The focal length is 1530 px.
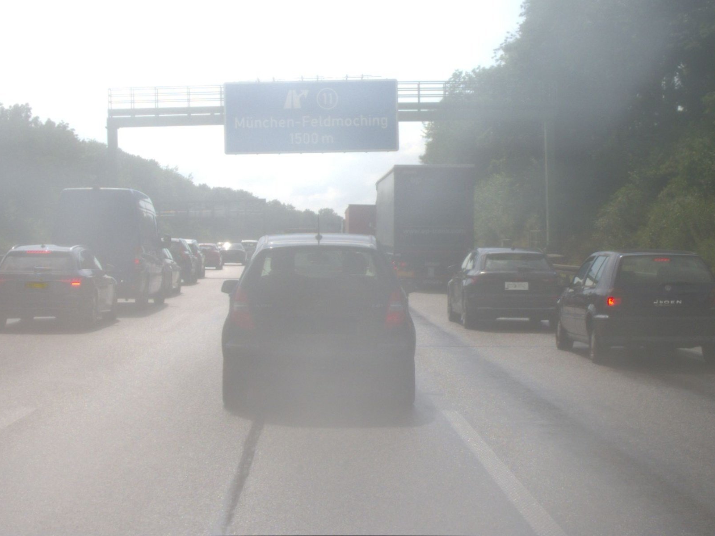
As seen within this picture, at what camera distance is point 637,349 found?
18253 mm

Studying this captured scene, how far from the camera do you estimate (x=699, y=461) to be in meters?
10.7

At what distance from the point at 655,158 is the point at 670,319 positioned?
5126 cm

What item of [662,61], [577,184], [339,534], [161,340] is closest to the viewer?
[339,534]

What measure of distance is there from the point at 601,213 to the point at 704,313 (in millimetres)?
57368

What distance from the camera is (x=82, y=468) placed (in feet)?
34.0

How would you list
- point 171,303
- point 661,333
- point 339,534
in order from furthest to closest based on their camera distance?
1. point 171,303
2. point 661,333
3. point 339,534

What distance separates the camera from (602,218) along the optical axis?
2883 inches

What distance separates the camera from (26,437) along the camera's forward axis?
1170 cm

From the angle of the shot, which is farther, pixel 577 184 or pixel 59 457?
pixel 577 184

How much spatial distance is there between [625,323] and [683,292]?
792mm

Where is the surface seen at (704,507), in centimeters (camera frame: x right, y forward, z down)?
(204, 904, 140)

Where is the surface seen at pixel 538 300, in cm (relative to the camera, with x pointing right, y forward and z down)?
(305, 2587, 55)

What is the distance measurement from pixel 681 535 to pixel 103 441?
17.2 feet

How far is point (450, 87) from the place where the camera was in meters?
70.2

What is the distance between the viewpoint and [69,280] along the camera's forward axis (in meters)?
25.3

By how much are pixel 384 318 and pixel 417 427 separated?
1170 millimetres

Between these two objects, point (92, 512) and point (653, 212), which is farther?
point (653, 212)

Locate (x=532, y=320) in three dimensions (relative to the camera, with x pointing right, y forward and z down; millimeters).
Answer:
(2976, 26026, 880)

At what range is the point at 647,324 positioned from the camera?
18167 mm

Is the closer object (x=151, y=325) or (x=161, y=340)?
(x=161, y=340)

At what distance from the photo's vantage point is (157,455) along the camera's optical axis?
10577 millimetres

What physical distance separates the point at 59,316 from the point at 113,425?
13.1 m
